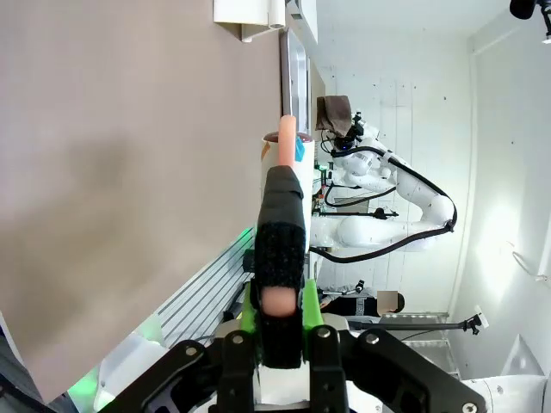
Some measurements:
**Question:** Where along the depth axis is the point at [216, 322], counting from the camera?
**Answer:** 0.798 meters

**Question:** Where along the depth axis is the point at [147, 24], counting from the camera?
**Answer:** 0.249 meters

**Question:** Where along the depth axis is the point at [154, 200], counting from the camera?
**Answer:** 0.303 meters

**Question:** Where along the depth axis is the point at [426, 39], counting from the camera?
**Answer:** 3.535 meters

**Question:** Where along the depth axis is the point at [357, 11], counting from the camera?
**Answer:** 3.343 meters

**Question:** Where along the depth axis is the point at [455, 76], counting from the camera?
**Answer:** 3.582 meters

